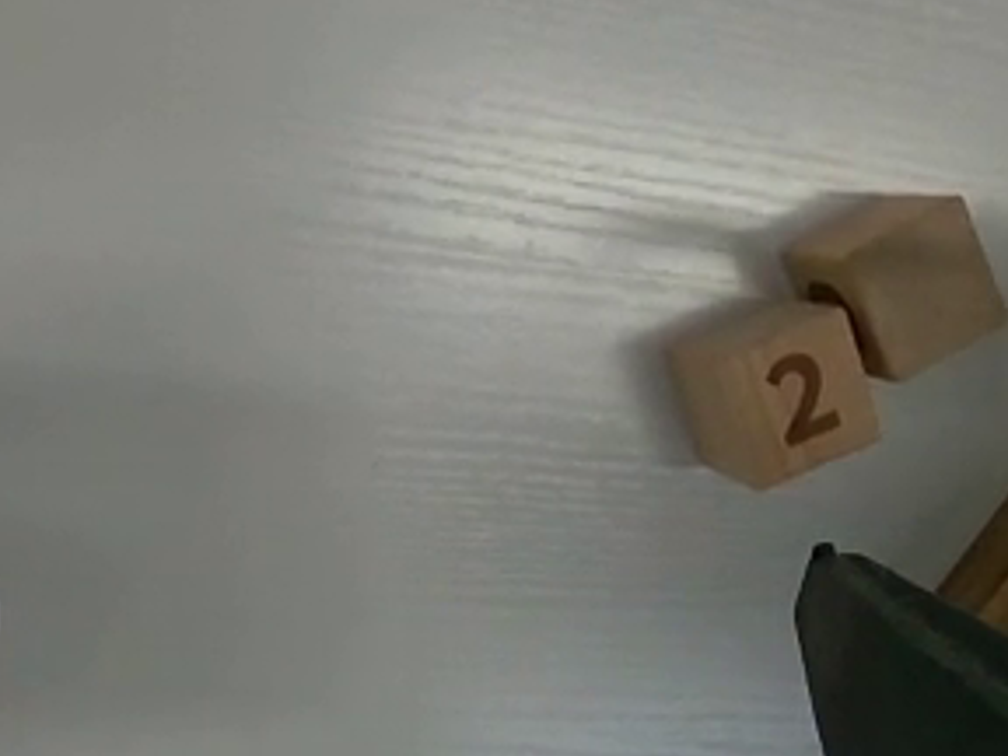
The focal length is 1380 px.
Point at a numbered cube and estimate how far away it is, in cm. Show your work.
Location: (771, 386)
Edges: (692, 421), (861, 365)
Size in pixels = √((861 - 692)² + (421 - 365)²) = 178 px
Physical size ≈ 3.7 cm
Depth = focal length · physical size / size in pixels = 1380 · 3.7 / 178 = 28.7 cm
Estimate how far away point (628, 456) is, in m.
0.306
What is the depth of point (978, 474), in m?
0.325
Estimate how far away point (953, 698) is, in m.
0.105
